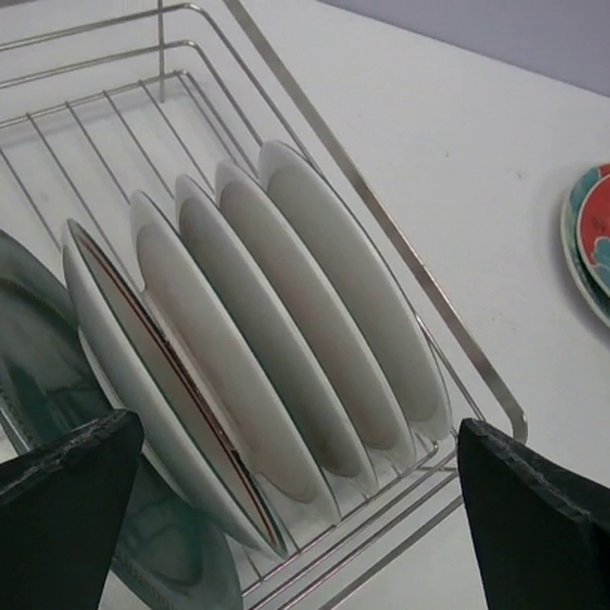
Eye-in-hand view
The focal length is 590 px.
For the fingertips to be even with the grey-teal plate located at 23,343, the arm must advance 4 inches.
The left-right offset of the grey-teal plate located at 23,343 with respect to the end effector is 5 inches to the left.
